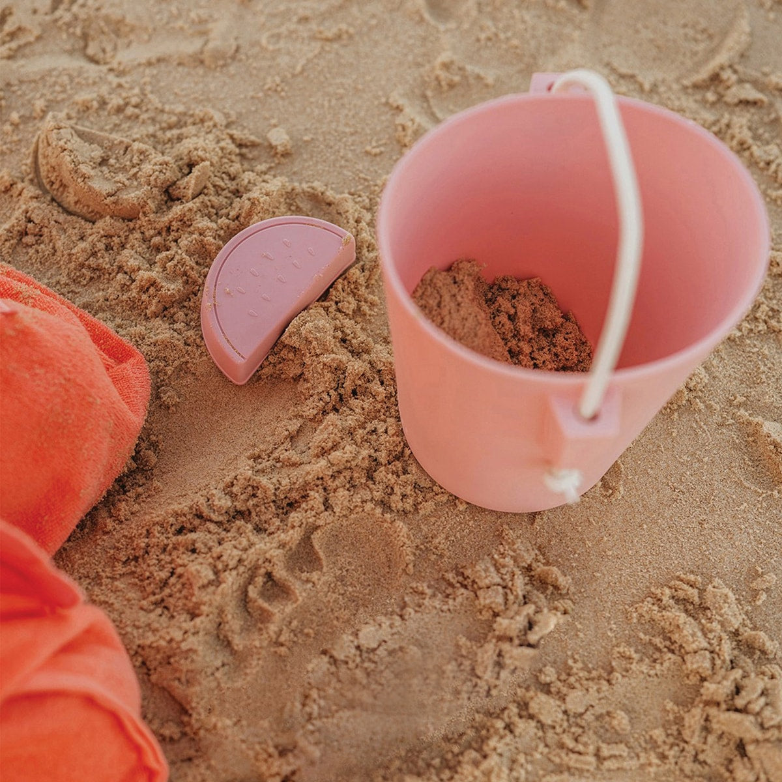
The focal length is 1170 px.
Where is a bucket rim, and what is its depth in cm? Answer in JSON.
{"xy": [575, 376], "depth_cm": 46.7}
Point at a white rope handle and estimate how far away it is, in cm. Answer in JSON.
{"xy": [622, 269], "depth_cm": 44.3}
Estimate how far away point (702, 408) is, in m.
0.64
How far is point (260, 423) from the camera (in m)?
0.63
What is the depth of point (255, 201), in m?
0.68
